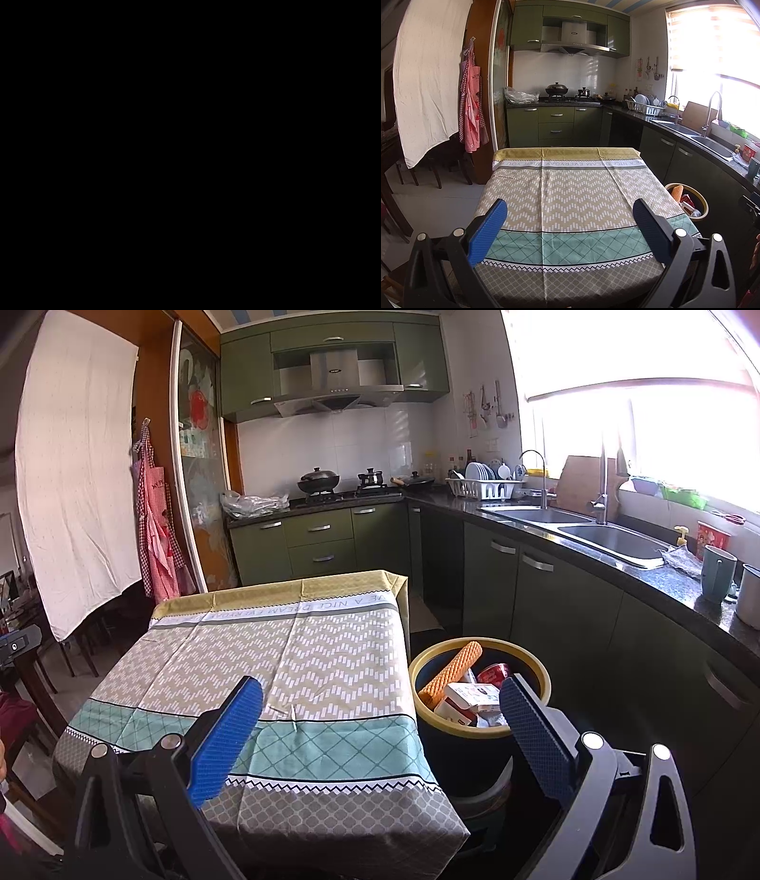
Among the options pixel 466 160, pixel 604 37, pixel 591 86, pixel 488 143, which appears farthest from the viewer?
pixel 591 86

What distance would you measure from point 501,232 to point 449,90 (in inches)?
47.04

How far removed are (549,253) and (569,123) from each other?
185.4 centimetres

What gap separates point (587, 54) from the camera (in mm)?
2084

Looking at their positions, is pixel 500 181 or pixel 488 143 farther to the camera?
pixel 488 143

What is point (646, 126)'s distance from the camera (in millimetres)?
1184

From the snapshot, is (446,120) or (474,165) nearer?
(446,120)

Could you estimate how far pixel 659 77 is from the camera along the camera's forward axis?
1517 mm

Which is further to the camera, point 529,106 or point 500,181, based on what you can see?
point 529,106

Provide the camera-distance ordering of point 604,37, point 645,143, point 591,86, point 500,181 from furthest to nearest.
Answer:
point 591,86 > point 604,37 > point 645,143 > point 500,181

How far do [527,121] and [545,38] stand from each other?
4.499ft

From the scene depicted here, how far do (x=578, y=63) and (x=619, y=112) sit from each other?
3.985 feet

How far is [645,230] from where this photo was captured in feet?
0.263

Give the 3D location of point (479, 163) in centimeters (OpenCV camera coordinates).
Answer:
(-95.1, 9.4, 139.0)

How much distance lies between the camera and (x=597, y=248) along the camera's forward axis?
0.884ft

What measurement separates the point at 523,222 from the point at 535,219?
1.12 inches

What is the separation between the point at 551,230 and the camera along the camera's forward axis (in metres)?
0.313

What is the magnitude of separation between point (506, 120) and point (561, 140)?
0.796 m

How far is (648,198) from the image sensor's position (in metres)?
0.418

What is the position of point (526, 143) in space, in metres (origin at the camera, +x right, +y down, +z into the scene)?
(-0.588, -0.138, 2.008)

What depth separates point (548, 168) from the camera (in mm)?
558

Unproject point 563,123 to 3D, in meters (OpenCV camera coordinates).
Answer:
(-0.090, -0.405, 1.989)

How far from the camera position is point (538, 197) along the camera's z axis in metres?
0.413
